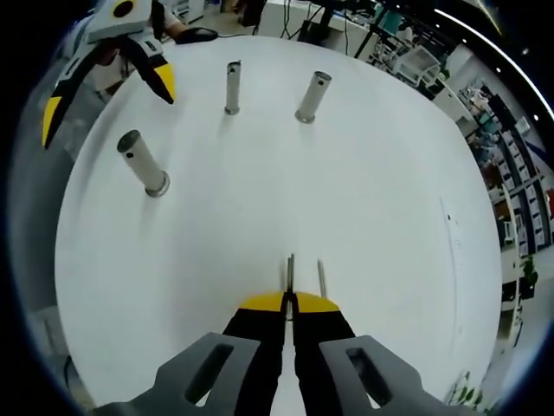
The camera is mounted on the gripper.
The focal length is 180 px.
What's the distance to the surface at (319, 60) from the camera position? 295 millimetres
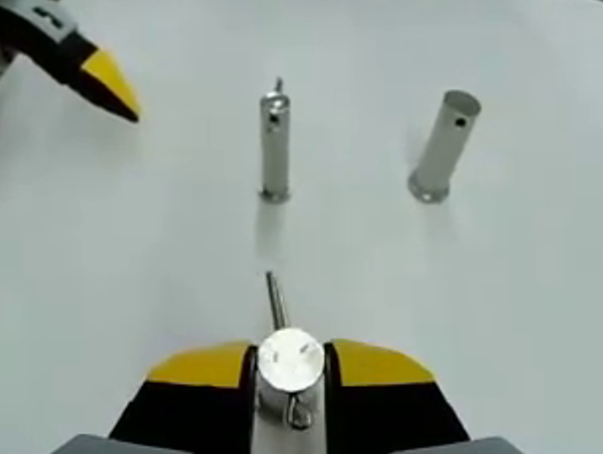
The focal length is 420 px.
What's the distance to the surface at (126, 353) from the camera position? 175 millimetres
